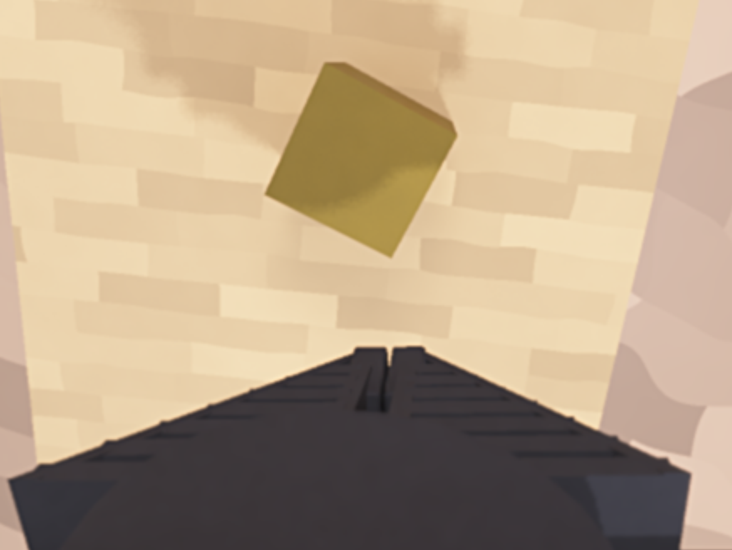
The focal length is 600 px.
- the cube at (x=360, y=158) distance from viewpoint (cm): 20.5
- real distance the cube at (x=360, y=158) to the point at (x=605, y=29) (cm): 11.5
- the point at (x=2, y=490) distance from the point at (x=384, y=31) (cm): 29.4
